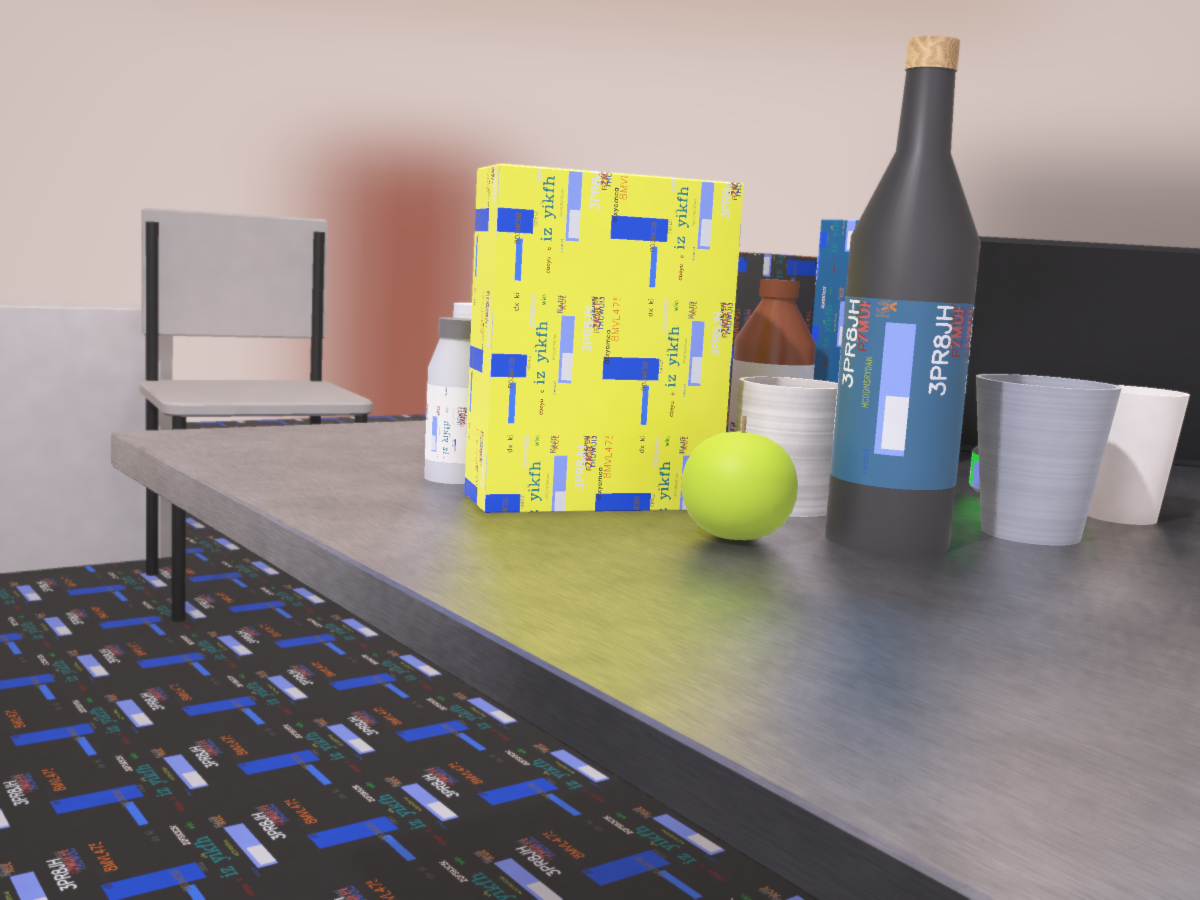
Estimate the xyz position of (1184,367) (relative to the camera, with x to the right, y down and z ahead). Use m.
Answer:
(0.523, -0.074, 1.101)

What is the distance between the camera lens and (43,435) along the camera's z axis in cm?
283.6

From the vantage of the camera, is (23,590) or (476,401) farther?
(23,590)

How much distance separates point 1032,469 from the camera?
77.3 cm

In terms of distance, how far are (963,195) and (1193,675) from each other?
1.027ft

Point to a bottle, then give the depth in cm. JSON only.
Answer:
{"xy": [448, 403], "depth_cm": 86.6}

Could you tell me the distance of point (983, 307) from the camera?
42.50 inches

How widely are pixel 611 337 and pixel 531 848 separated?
3.542 ft

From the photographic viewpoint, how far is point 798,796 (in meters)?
0.390

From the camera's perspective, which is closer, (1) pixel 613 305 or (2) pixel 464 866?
(1) pixel 613 305

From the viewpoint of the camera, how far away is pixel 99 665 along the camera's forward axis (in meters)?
2.279

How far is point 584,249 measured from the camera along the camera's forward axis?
2.544 feet

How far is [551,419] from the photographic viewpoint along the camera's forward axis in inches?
30.99

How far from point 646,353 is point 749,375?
158mm

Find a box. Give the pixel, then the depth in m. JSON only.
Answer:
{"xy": [597, 336], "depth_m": 0.788}

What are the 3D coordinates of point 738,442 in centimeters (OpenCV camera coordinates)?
(8.2, -0.4, 72.7)

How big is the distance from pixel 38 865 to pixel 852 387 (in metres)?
1.315

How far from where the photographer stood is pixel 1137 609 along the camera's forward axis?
64.0cm

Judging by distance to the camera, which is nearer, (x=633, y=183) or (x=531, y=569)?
(x=531, y=569)
